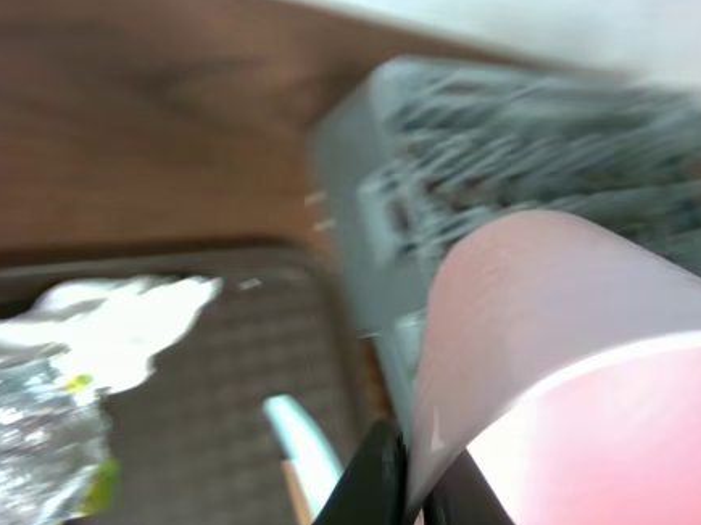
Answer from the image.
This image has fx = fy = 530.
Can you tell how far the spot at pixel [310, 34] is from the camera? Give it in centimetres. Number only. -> 43.5
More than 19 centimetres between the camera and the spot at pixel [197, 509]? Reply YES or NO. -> YES
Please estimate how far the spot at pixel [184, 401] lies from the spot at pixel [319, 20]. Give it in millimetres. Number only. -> 319
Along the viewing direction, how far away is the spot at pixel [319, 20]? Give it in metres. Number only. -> 0.443
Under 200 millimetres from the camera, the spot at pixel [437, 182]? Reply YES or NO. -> NO
